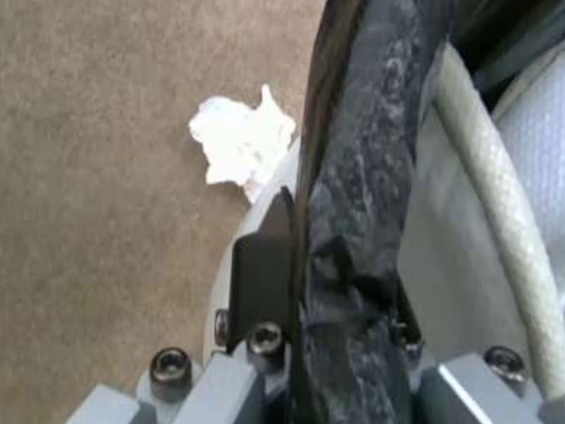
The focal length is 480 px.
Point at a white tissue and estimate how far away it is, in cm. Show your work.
Position in the image: (245, 141)
Edges: (209, 183), (268, 87)
Span in the image = √((268 − 209)² + (183 − 87)²) = 113 px
Real span ≈ 11.3 cm
Distance from the camera = focal length × real span / span in the image = 480 × 11.3 / 113 = 48.0 cm
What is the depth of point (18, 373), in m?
0.371
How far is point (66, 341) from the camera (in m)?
0.385
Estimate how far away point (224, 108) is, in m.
0.465
